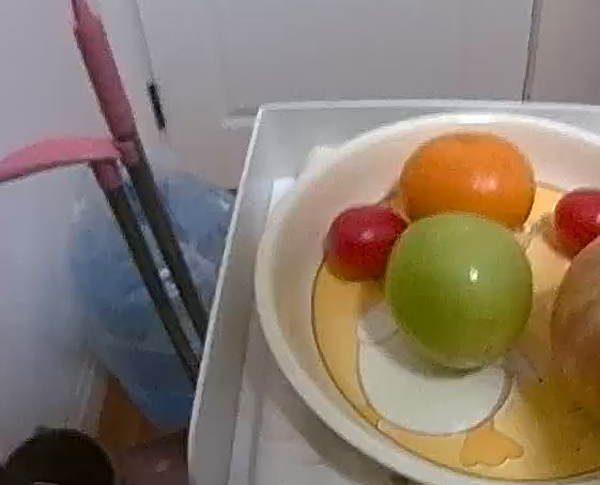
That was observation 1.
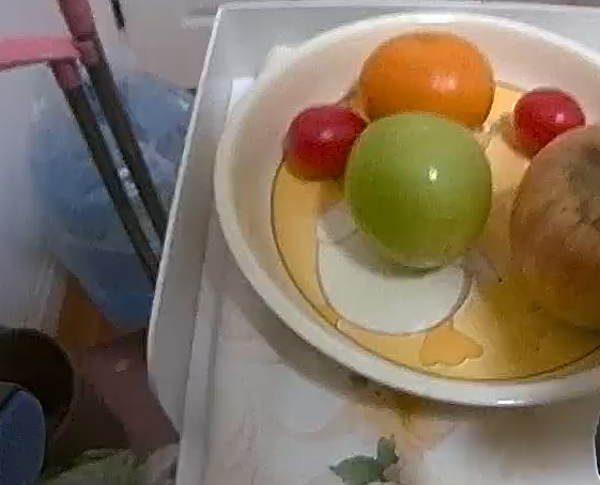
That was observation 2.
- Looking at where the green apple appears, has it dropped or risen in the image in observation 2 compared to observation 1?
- risen
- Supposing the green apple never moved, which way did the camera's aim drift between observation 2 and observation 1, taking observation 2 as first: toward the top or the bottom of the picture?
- the top
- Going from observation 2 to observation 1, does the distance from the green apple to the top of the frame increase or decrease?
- increase
